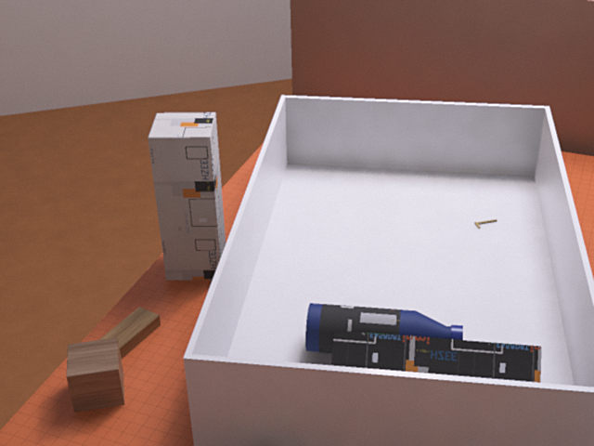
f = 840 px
### How much further away from here is the box at pixel (187,193) than the block at pixel (95,374)?
A. 14.6 cm
B. 6.8 cm
A

### Is the distance from the camera to the spot at (337,59) greater than the distance to the spot at (174,279)?
A. No
B. Yes
B

### In this picture, how far from the camera is the spot at (474,329)?
A. 100.3 cm
B. 66.3 cm
A

